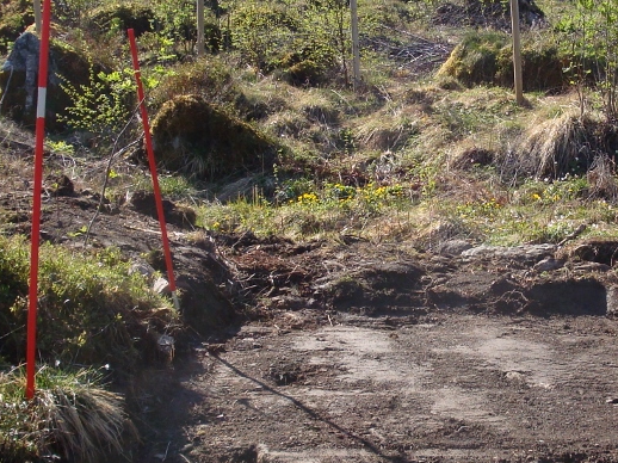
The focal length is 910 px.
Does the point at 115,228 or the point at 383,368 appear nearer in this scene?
the point at 383,368

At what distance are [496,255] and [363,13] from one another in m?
8.53

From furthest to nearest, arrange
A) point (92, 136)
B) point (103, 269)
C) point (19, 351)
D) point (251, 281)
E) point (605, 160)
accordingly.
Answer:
point (92, 136) → point (605, 160) → point (251, 281) → point (103, 269) → point (19, 351)

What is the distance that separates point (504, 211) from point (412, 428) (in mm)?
3981

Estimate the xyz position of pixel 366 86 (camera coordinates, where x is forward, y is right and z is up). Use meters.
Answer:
(13.95, 0.91, 2.23)

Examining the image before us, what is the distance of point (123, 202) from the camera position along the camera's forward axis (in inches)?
334

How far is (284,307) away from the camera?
691 centimetres

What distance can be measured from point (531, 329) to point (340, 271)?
172 cm

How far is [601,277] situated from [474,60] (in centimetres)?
737

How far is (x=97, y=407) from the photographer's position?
15.5 ft

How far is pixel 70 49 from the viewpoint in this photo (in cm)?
1276

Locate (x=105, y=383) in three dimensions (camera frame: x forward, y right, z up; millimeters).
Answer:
(5159, -1070, -821)

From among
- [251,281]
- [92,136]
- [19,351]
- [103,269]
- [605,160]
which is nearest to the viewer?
[19,351]

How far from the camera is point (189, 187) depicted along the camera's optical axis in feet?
33.0

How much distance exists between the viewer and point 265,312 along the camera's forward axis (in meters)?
6.82

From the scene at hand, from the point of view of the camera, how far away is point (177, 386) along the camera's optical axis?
5487 mm

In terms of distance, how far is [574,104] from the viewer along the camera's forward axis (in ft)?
35.1

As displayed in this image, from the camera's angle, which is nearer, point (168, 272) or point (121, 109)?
point (168, 272)

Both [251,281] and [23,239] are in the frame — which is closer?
[23,239]

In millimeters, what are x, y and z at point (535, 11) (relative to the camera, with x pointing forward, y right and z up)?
(17331, 4441, 4343)

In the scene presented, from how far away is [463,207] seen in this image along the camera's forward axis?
865 cm

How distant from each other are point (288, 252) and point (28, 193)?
214 cm

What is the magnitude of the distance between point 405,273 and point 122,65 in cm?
803
